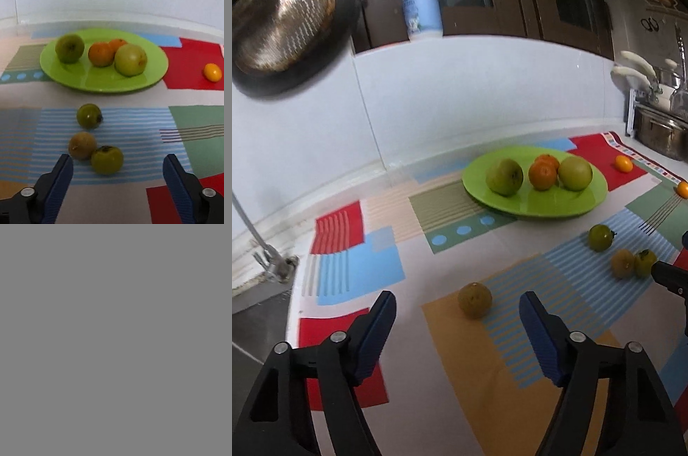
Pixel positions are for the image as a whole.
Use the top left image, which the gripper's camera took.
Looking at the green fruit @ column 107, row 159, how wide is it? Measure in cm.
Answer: around 3.0 cm
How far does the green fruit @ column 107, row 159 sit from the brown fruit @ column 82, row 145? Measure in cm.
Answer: around 2.7 cm
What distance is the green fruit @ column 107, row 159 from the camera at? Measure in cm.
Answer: around 14.8 cm
